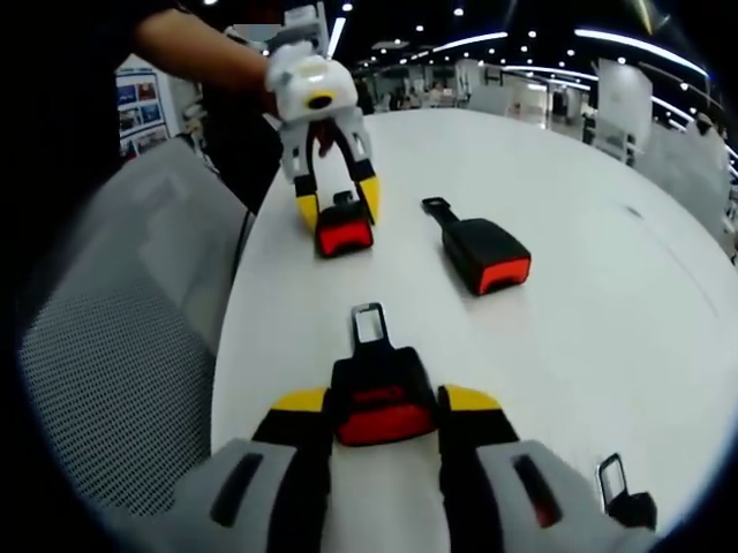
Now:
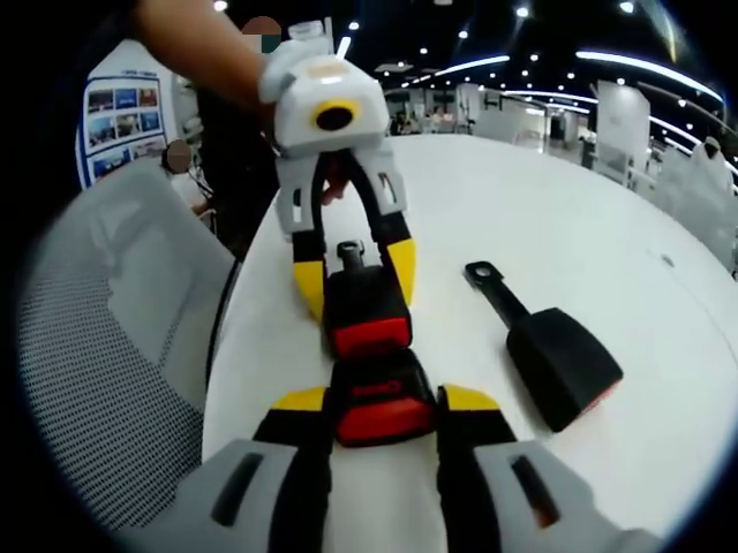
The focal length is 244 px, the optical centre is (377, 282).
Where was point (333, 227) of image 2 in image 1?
[327, 184]
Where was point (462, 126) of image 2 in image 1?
[462, 100]
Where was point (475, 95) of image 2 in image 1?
[475, 70]
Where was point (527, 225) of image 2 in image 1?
[488, 176]
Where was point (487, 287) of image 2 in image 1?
[435, 211]
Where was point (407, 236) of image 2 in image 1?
[372, 174]
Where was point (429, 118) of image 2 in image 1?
[428, 93]
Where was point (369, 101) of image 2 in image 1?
[343, 89]
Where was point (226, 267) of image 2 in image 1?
[239, 220]
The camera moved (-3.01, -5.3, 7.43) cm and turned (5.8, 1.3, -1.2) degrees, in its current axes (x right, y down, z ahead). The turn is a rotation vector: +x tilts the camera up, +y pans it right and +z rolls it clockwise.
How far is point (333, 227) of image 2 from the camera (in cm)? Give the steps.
Same point in image 1: (327, 184)
Lens distortion: too large to triangulate
Depth ≈ 31.0 cm
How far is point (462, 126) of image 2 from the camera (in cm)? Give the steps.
Same point in image 1: (462, 100)
Lens distortion: too large to triangulate
Depth ≈ 443.2 cm
